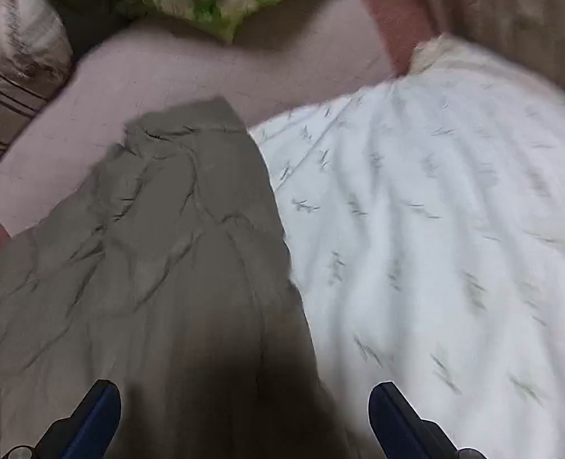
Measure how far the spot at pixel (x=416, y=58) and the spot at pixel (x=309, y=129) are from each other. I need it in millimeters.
192 mm
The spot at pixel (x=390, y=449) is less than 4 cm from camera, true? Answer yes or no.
no
